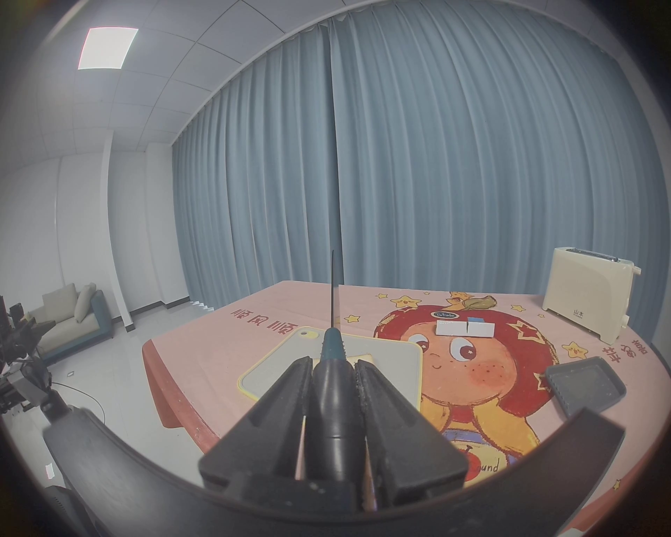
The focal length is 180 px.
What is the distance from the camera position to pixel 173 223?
237.6cm

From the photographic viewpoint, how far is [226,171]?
1.519 metres

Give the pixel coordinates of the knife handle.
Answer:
(330, 346)

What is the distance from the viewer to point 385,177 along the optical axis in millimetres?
963

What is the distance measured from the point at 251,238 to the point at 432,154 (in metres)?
1.530

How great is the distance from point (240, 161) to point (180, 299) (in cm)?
265.0

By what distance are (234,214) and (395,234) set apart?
4.863 feet

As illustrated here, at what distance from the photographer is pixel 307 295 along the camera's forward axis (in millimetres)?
590

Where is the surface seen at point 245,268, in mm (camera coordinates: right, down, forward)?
(-883, 2, 1680)

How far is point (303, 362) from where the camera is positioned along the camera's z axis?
0.081m

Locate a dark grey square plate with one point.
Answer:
(585, 385)

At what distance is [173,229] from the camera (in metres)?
2.386

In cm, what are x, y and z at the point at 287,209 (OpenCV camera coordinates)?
(-35.6, -44.0, 129.8)

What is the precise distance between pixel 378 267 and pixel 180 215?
3036mm

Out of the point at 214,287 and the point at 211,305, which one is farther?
the point at 211,305

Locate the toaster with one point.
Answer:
(590, 290)

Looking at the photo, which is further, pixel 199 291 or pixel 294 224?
pixel 199 291

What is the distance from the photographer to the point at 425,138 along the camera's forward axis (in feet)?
2.620

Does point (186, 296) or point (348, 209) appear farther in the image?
point (186, 296)

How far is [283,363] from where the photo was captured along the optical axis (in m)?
0.274
